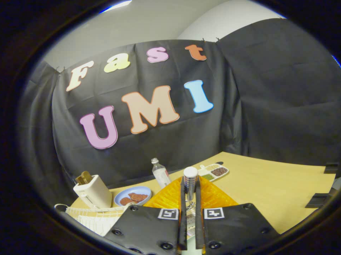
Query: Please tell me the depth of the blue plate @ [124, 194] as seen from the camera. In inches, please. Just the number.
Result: 19.0
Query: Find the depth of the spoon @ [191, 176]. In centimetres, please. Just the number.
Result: 9.1
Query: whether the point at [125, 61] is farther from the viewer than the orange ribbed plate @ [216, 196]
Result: yes
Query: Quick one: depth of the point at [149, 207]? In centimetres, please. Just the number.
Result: 6.6
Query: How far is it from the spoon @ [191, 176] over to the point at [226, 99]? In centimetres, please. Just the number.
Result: 101.5
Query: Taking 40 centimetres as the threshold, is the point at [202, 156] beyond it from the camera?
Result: yes
